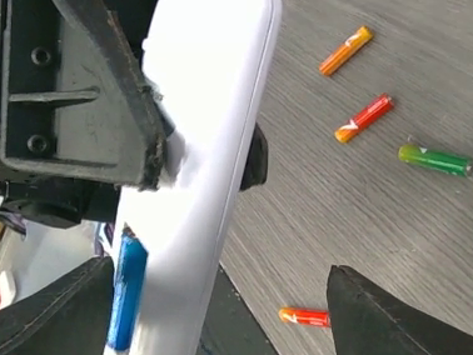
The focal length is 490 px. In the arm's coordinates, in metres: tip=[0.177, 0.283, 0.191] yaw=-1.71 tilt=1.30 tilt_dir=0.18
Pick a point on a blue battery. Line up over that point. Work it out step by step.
Blue battery: pixel (133, 256)
Going straight down, the gripper lands at: (219, 271)
Gap right in the picture ~ -0.008 m
Gap up in the picture ~ 0.003 m
Picture right, in the arm's axes = (cos(yaw), sin(yaw)) = (cos(-1.71), sin(-1.71)) = (-0.139, -0.990)
Picture up, in the arm's axes = (-sin(yaw), cos(yaw)) = (0.990, -0.139)
Move = gap right * picture right + gap up * picture up = -0.008 * (-0.139, -0.990) + 0.003 * (0.990, -0.139) = (0.004, 0.008) m
Goal = tip + move = (0.177, 0.283) + (0.004, 0.008) = (0.181, 0.291) m
Length of the move = sqrt(0.004**2 + 0.008**2) = 0.009 m
Lined up already (within 0.02 m)? 0.009 < 0.02, so yes
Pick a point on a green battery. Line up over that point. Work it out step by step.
Green battery: pixel (422, 156)
Going straight down, the gripper lands at: (219, 271)
Gap right in the picture ~ -0.010 m (as if seen from straight overhead; perspective puts the point's pixel right of the landing spot)
Gap up in the picture ~ 0.085 m
Picture right, in the arm's axes = (cos(yaw), sin(yaw)) = (cos(-1.71), sin(-1.71)) = (-0.139, -0.990)
Picture up, in the arm's axes = (-sin(yaw), cos(yaw)) = (0.990, -0.139)
Move = gap right * picture right + gap up * picture up = -0.010 * (-0.139, -0.990) + 0.085 * (0.990, -0.139) = (0.086, -0.002) m
Goal = tip + move = (0.177, 0.283) + (0.086, -0.002) = (0.263, 0.281) m
Length of the move = sqrt(0.086**2 + (-0.002)**2) = 0.086 m
Lined up already (within 0.02 m)? 0.086 >= 0.02, so no
